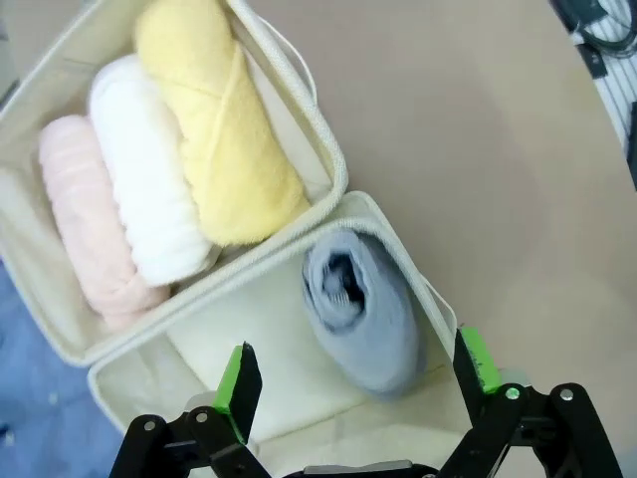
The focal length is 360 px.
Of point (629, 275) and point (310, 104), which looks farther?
point (629, 275)

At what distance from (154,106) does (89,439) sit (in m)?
0.39

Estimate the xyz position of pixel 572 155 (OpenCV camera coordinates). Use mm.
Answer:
(270, -93, 307)

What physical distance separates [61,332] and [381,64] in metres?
0.38

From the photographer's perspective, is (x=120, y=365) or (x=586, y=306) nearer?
(x=120, y=365)

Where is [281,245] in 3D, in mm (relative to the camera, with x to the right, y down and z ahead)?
(-21, 1, 207)

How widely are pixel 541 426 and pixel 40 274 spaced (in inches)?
14.37

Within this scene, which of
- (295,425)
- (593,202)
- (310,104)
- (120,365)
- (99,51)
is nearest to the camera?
(310,104)

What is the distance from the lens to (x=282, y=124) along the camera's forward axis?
0.32m

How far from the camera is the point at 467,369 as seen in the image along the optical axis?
0.11 meters

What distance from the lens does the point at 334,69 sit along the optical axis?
31.2cm

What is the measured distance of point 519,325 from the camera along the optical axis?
35.0cm

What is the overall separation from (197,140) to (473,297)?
0.30 m

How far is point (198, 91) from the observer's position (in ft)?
0.80

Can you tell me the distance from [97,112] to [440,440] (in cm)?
41.5

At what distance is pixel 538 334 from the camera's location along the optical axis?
0.35 metres

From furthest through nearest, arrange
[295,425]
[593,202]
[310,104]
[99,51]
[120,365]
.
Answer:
[295,425]
[593,202]
[120,365]
[99,51]
[310,104]

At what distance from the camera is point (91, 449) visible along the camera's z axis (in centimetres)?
32.7

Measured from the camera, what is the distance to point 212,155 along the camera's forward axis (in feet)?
0.84

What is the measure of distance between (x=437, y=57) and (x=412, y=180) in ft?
0.41

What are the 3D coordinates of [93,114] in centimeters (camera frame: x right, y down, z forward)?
(-20.4, -11.8, 26.9)

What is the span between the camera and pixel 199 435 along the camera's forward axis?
0.09m

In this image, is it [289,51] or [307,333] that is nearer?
[289,51]
